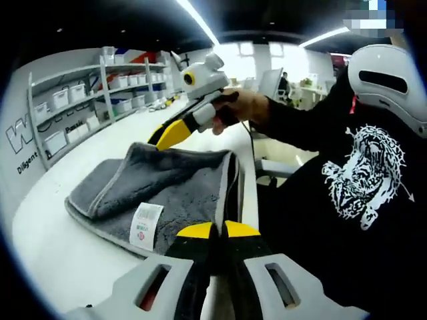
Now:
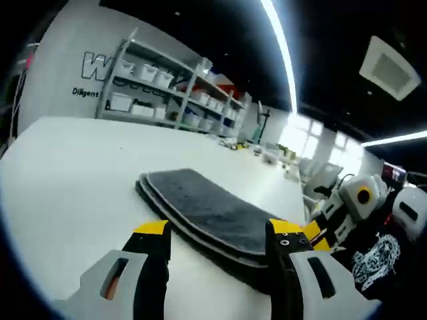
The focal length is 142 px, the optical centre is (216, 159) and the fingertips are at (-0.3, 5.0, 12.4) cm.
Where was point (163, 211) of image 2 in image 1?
[85, 224]
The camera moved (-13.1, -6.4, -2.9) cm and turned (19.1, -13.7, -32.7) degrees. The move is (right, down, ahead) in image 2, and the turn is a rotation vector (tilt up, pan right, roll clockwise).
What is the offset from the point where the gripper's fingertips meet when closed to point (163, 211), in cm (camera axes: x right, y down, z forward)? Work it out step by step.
In image 1: (85, 224)
Lens distortion: too large to triangulate
Estimated depth ≈ 20.6 cm
Right of the camera ≈ -8.6 cm
Down from the camera ≈ 8.3 cm
From the fingertips = (right, down, depth) - fingertips = (-8.6, 8.3, 20.6) - (-0.3, 5.0, 12.4) = (-8.3, 3.3, 8.2) cm
Is that point where the fingertips would close? no
